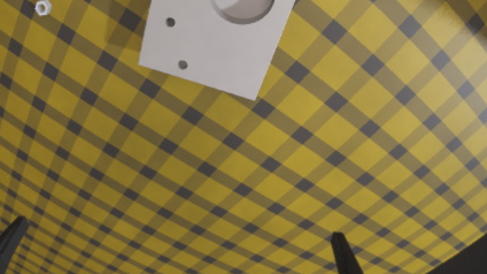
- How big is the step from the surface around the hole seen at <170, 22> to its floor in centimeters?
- 0.7 cm
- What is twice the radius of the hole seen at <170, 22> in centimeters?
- 0.6 cm
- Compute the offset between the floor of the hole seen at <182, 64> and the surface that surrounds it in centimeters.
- 0.5 cm
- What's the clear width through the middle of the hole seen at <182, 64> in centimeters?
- 0.6 cm
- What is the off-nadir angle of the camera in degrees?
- 37°
